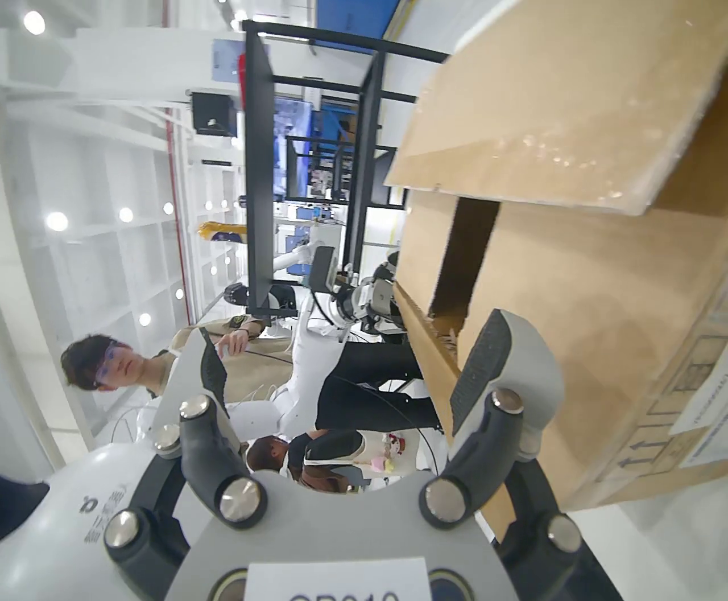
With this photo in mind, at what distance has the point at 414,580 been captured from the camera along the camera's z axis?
0.04m

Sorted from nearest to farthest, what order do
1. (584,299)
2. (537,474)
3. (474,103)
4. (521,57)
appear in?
(537,474)
(584,299)
(521,57)
(474,103)

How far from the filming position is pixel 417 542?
51mm

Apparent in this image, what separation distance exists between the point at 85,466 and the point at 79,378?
694mm

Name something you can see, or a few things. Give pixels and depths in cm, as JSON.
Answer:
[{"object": "cardboard box", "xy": [597, 320], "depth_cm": 10.5}]

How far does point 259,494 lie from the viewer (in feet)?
0.18

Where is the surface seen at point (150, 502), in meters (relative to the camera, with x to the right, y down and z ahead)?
(-0.052, 0.052, 0.064)

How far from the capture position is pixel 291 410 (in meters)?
0.62

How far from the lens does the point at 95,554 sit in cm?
24.5

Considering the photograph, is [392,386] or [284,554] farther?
[392,386]

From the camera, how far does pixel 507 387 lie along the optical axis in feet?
0.26

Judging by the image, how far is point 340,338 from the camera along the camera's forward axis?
57.7cm

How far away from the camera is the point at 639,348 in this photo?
8.9 centimetres

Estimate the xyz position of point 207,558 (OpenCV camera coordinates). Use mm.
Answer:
(-28, 48, 47)

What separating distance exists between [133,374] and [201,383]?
1.08 meters

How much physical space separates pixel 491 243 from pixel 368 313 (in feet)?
0.94

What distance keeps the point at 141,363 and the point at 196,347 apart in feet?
3.50

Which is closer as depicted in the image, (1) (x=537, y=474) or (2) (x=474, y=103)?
(1) (x=537, y=474)
